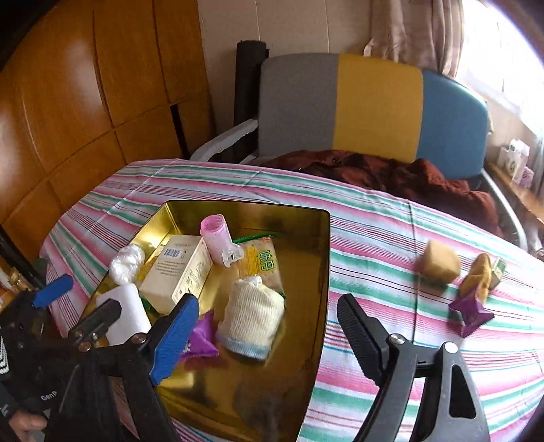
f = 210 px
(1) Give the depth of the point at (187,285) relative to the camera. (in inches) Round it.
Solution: 9
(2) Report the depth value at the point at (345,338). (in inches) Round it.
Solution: 8
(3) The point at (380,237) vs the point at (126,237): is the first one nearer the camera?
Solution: Yep
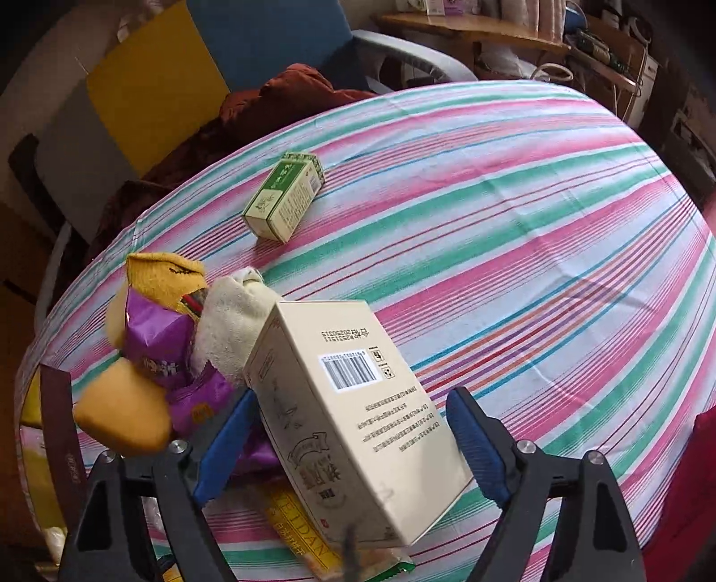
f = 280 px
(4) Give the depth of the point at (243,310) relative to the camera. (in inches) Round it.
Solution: 5
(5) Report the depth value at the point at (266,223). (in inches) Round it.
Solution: 7
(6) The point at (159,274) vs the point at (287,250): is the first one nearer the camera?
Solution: Yep
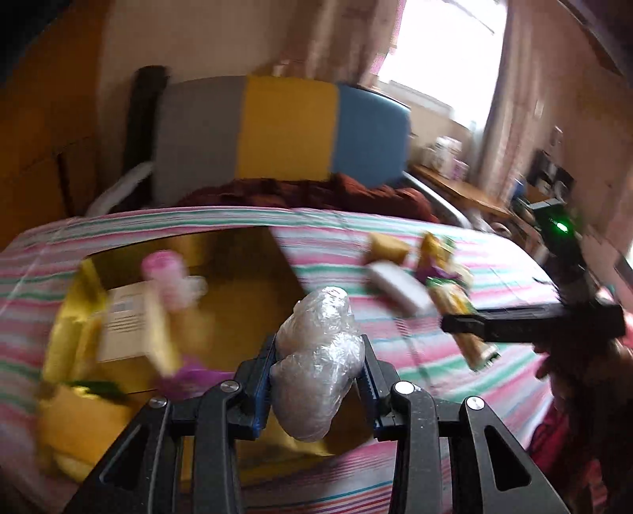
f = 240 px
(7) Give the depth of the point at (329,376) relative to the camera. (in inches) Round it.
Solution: 3
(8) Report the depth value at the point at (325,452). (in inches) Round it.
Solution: 7
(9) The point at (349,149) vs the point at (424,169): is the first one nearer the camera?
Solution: Yep
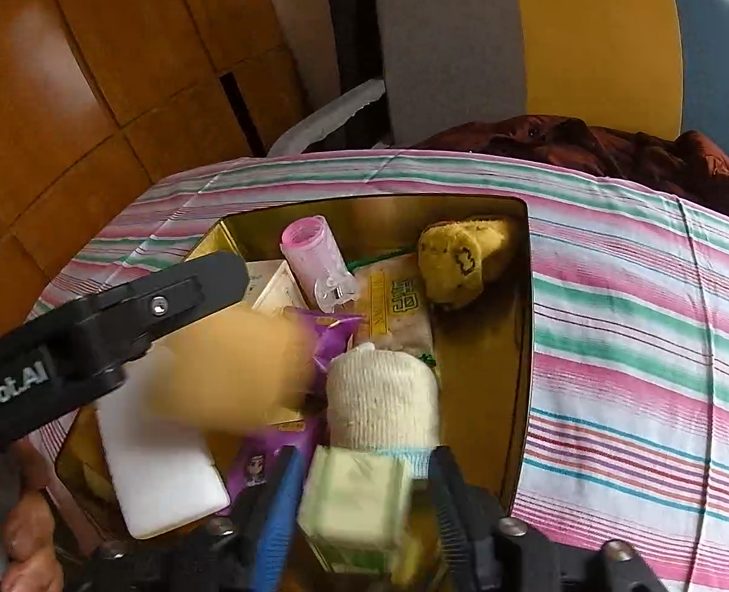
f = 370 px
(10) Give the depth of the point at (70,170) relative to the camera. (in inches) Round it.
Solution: 27
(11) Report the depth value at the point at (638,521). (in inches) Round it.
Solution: 5
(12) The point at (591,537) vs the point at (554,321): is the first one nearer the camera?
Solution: Yep
